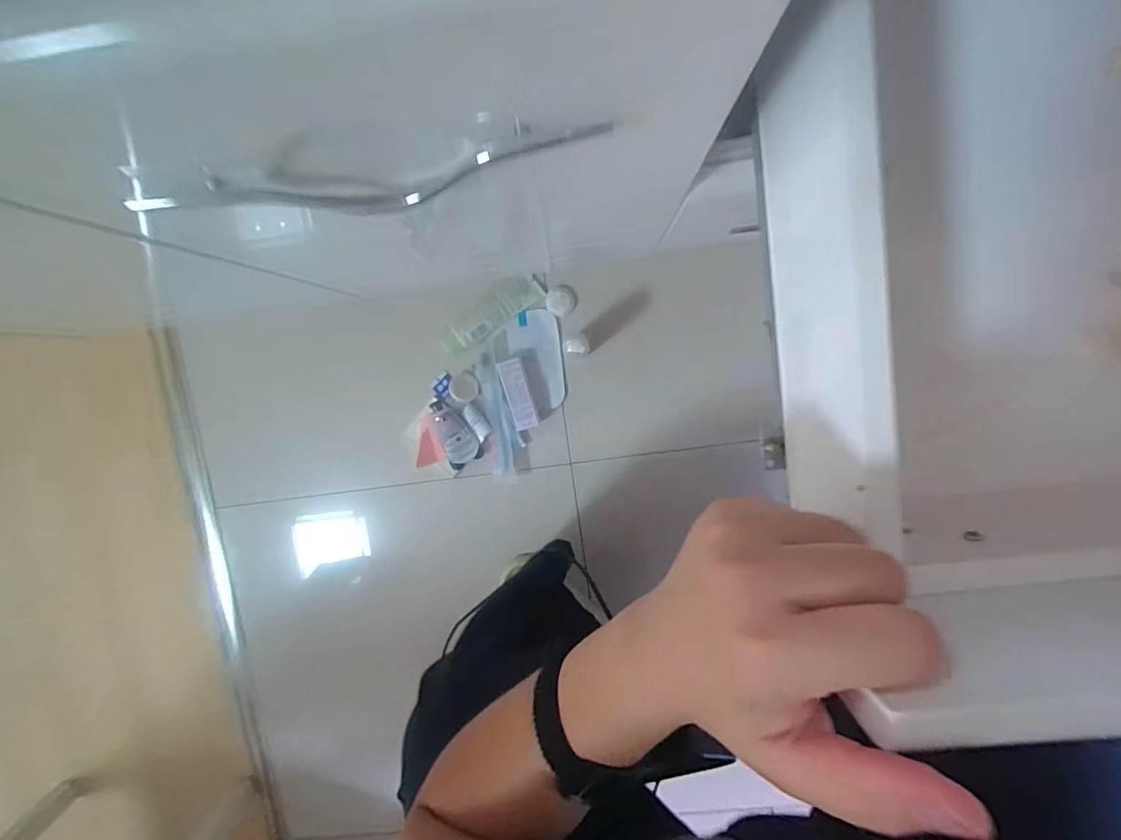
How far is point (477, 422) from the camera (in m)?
0.725
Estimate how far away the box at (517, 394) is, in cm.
71.3
